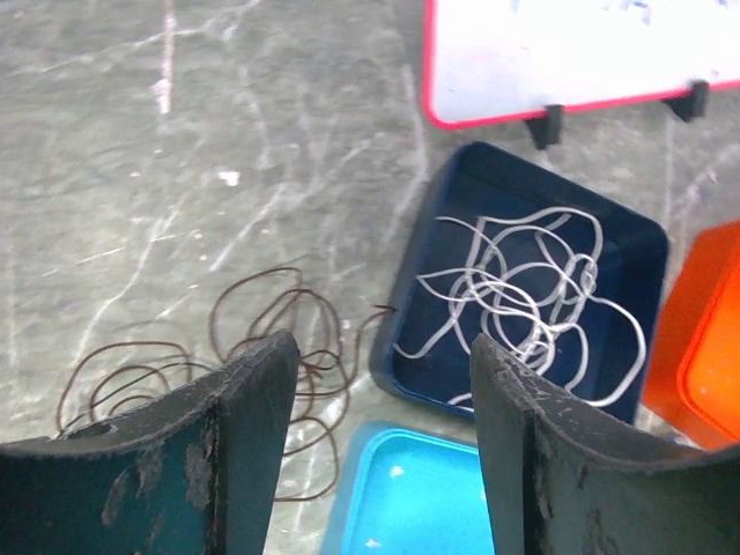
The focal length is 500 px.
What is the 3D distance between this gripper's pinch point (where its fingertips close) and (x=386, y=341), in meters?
0.17

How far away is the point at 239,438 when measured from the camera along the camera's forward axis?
98mm

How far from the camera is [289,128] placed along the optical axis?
1.261 ft

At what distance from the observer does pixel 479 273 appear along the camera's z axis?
38.5 cm

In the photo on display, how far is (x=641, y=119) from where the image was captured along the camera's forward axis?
1.475 feet

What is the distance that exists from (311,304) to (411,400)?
0.10m

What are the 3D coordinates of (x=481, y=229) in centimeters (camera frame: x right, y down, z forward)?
(9.0, -3.8, 39.5)

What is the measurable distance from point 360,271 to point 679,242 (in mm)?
296

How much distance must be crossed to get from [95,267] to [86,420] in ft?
0.32

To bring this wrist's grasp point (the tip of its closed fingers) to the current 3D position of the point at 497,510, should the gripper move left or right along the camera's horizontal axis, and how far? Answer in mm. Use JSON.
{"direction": "right", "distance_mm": 23}

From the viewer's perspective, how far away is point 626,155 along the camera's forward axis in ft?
1.44

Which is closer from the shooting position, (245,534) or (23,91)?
(245,534)

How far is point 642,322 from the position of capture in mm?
363

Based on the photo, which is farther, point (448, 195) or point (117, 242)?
point (448, 195)

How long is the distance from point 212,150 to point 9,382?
0.20 m

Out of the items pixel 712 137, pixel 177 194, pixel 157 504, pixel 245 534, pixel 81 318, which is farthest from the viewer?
pixel 712 137

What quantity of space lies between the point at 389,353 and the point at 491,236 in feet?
0.48

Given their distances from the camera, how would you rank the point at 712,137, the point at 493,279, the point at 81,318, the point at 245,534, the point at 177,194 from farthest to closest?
the point at 712,137 → the point at 493,279 → the point at 177,194 → the point at 81,318 → the point at 245,534

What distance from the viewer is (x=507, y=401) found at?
94mm

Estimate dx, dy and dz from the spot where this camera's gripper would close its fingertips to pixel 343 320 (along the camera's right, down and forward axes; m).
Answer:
(-0.023, 0.013, 0.218)

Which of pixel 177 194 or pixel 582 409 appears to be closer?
pixel 582 409

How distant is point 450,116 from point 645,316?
0.21 metres

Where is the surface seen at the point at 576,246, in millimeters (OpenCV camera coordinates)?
(174, -26, 410)

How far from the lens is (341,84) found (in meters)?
0.40

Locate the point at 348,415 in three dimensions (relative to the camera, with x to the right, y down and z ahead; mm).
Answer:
(-15, 98, 356)

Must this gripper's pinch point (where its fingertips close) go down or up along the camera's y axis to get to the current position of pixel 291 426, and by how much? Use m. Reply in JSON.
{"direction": "down", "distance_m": 0.084}

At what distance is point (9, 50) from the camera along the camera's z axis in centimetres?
35.7
